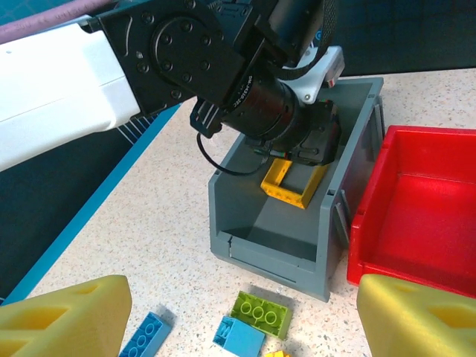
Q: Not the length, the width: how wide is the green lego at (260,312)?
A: 0.032m.
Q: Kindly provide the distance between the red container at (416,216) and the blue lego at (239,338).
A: 0.244m.
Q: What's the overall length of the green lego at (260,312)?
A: 0.066m.
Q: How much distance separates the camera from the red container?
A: 0.337m.
